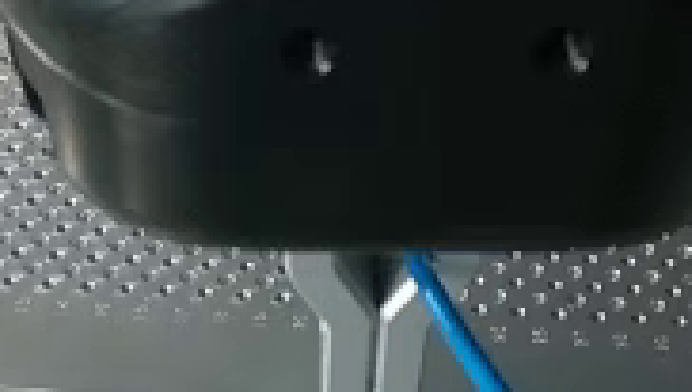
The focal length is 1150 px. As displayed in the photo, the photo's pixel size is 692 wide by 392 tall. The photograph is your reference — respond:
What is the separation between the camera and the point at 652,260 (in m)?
0.620

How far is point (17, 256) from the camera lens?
595 mm

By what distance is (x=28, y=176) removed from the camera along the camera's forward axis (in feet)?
2.094

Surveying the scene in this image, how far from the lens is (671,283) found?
607mm

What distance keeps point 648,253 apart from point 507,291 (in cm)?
8.4

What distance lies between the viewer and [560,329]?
0.579m

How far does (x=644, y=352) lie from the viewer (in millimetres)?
572

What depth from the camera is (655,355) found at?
1.872ft

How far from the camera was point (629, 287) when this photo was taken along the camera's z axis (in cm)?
60.3

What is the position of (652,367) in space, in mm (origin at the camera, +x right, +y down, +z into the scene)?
(149, 83, 565)

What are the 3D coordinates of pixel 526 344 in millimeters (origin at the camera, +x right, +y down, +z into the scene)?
(89, 73, 571)

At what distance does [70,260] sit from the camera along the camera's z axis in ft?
1.951

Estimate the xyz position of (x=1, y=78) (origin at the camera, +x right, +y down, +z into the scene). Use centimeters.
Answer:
(-20.7, -7.1, 70.0)
